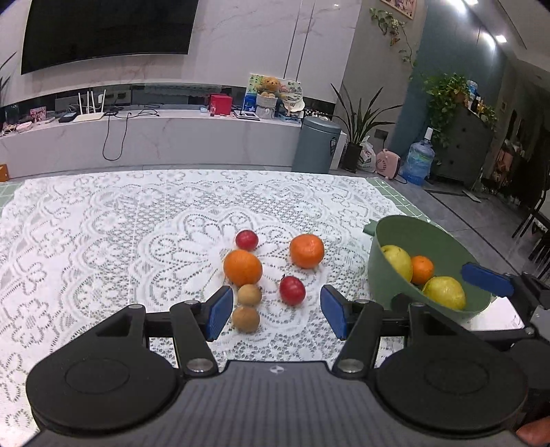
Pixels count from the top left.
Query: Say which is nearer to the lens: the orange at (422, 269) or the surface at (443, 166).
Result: The orange at (422, 269).
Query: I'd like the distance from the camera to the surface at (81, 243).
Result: 29.0 cm.
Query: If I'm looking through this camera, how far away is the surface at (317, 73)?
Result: 167.8 cm.
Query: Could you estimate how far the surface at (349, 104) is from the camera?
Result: 185.9 cm.
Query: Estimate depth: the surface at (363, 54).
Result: 166.1 cm.
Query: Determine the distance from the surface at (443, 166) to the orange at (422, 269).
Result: 268.7 cm.
